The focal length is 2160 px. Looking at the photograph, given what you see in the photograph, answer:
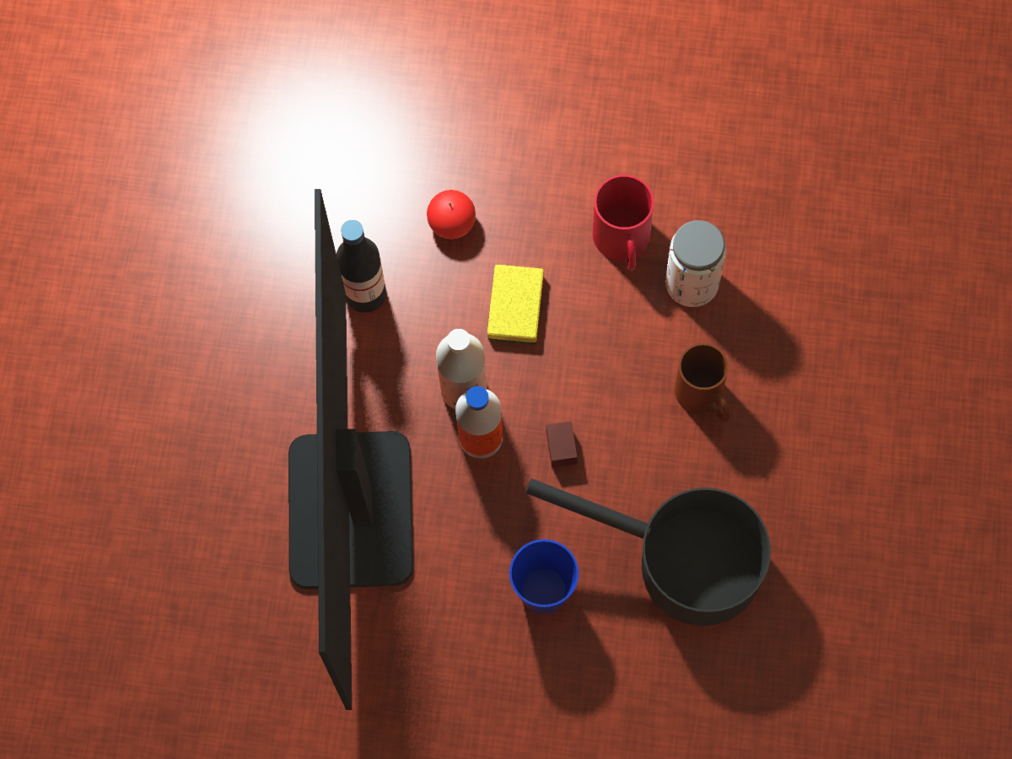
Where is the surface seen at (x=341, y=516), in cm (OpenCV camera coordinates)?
(-21.2, 17.7, 278.7)

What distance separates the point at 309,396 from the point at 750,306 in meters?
0.639

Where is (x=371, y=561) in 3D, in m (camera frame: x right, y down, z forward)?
(-0.184, 0.249, 2.952)

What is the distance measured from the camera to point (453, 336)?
2.852 metres

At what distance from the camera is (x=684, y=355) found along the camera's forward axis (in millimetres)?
2948

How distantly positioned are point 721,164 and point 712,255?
0.834 ft

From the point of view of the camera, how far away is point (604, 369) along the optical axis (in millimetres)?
3048

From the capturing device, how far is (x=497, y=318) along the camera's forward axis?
3.049 metres

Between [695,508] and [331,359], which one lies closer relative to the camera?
[331,359]

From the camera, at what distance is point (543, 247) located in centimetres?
311.0

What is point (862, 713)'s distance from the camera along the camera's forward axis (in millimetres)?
2883

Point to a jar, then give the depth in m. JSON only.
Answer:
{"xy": [695, 263], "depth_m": 2.939}

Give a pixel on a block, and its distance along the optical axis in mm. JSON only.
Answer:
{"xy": [561, 444], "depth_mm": 2980}

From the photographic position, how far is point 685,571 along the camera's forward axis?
2946 mm

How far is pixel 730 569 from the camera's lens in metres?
2.946

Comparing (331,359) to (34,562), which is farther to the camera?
(34,562)

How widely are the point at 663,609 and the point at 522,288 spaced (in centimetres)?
49.9

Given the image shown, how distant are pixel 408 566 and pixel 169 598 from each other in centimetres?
33.0
